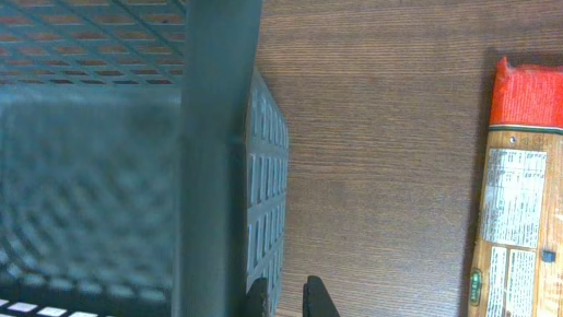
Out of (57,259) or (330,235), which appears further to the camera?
(57,259)

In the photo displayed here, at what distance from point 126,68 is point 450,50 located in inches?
11.83

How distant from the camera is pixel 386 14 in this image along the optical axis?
34.9 cm

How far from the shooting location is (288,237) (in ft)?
1.190

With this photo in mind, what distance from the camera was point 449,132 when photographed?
1.090 feet

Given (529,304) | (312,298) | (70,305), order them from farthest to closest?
(70,305)
(529,304)
(312,298)

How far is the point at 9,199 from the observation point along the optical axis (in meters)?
0.400

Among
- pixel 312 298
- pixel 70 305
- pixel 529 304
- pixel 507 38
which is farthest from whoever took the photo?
pixel 70 305

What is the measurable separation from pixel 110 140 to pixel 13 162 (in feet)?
0.398

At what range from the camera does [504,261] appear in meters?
0.291

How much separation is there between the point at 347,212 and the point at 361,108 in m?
0.104

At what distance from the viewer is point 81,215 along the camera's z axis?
38.2cm

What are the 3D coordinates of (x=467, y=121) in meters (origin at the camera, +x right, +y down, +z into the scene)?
(0.176, -0.035, 0.329)

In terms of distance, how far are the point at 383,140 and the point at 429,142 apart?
43 mm

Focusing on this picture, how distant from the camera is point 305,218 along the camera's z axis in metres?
0.359

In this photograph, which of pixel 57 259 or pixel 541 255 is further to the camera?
pixel 57 259

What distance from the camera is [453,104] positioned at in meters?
0.332

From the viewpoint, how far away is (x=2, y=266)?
1.316 feet

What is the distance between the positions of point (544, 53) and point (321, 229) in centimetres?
26.4

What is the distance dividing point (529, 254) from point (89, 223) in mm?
421

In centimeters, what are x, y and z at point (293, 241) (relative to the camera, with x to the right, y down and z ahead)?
(1.3, 8.4, 36.1)

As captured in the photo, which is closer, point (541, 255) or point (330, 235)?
point (541, 255)

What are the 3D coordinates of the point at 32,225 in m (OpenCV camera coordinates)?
(-0.274, 0.074, 0.394)
